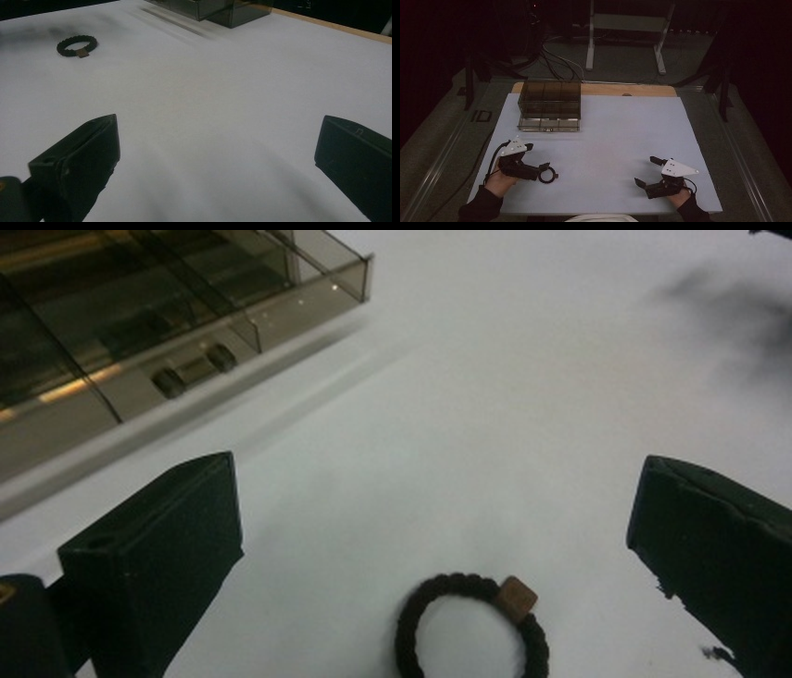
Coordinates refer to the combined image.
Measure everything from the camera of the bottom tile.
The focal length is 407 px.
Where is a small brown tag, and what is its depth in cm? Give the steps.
Pixel: (515, 592)
Edges: (501, 587), (528, 612)
Apparent size = √((528 − 501)² + (612 − 587)²) = 37 px
True size ≈ 1.5 cm
Depth = focal length × true size ÷ apparent size = 407 × 1.5 ÷ 37 = 16.5 cm
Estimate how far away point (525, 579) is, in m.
0.182
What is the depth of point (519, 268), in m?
0.347
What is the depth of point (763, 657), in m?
0.060
